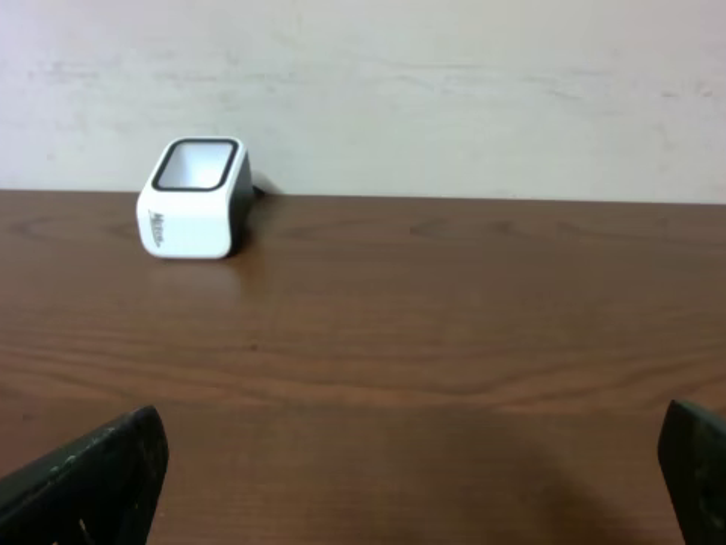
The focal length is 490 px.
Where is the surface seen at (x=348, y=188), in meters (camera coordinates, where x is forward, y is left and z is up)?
(0.602, 0.016, 0.102)

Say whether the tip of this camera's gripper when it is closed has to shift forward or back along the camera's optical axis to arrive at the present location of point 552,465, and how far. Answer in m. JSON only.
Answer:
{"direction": "forward", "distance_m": 0.176}

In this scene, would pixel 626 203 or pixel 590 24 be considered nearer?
pixel 590 24

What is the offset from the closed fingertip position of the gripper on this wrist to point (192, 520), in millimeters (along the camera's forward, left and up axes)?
(164, 95, -92)

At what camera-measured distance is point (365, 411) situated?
0.315 meters

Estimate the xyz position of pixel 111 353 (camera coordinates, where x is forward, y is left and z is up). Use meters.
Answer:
(0.377, 0.184, -0.060)

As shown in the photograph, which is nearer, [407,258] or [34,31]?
[407,258]

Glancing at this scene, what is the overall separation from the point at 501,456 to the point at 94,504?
0.802 ft

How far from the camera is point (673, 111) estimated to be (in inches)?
20.00

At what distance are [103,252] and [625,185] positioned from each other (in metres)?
0.578

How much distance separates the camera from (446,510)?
0.252 metres

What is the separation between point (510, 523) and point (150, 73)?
556 mm

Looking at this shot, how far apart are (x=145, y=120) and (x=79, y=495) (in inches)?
23.11

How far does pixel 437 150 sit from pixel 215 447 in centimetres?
40.0

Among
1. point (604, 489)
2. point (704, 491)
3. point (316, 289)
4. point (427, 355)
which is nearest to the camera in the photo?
point (704, 491)

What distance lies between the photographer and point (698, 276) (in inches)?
16.68

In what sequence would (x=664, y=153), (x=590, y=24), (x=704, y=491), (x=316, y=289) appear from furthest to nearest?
(x=664, y=153)
(x=590, y=24)
(x=316, y=289)
(x=704, y=491)

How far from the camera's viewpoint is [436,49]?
50.6cm

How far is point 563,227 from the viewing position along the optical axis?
516 millimetres

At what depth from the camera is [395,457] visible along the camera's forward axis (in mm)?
283

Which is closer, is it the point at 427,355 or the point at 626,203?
the point at 427,355

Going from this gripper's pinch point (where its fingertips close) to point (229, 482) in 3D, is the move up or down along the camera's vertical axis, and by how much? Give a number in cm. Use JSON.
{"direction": "down", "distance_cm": 8.1}

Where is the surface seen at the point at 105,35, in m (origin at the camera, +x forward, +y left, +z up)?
(0.538, 0.271, 0.250)

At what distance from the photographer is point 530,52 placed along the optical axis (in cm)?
49.6

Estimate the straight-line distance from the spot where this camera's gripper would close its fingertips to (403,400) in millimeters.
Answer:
232

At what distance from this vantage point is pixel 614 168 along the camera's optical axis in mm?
549

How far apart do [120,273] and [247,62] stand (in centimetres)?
25.5
